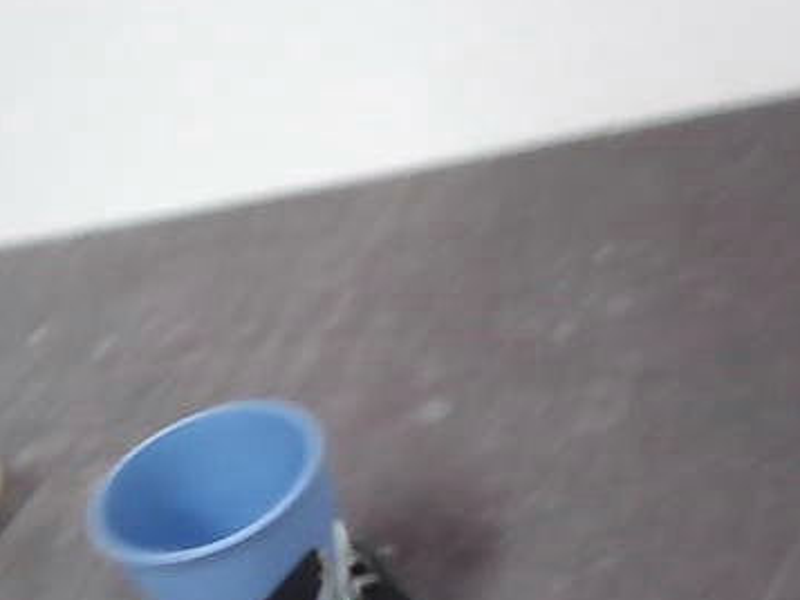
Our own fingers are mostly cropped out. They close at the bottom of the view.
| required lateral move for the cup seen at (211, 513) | left |
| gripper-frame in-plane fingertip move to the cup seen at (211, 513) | 0.049 metres left, 0.119 metres down |
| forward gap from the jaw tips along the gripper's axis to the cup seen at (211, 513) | 0.233 metres |
